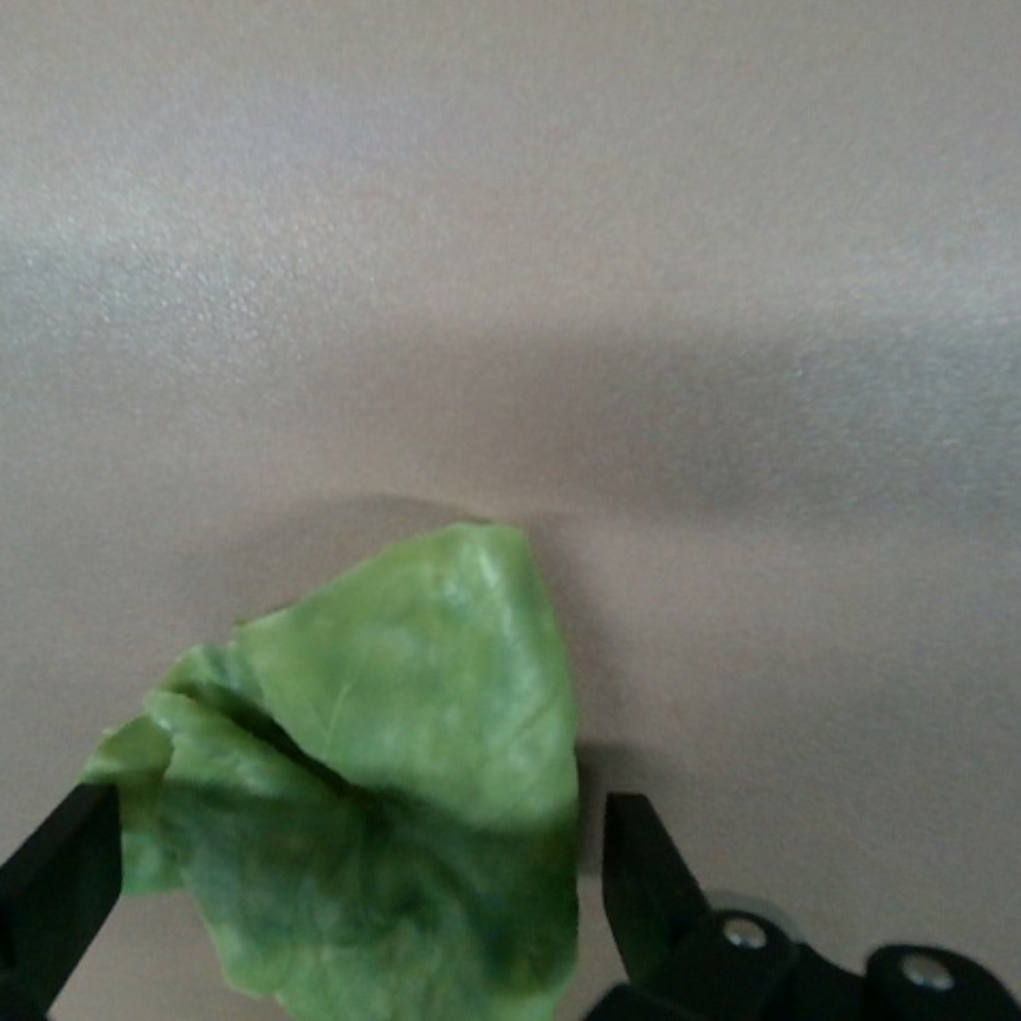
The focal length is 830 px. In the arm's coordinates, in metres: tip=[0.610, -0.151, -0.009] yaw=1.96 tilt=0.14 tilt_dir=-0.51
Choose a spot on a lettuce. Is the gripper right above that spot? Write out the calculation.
Lettuce: pixel (349, 775)
Where the gripper would land: (363, 831)
Offset right in the image ≈ 0.003 m
Offset up in the image ≈ 0.026 m
Image right, in the arm's axes = (cos(yaw), sin(yaw)) = (cos(1.96), sin(1.96)) = (-0.379, 0.925)
Image up, in the arm's axes = (-sin(yaw), cos(yaw)) = (-0.925, -0.379)
Move = offset right · image right + offset up · image up = 0.003 · (-0.379, 0.925) + 0.026 · (-0.925, -0.379) = (-0.025, -0.007) m
Goal = tip + move = (0.610, -0.151) + (-0.025, -0.007) = (0.585, -0.158) m
Distance to move = √((-0.025)² + (-0.007)²) = 0.026 m
Lined up (within 0.02 m)? 0.026 ≥ 0.02, so no
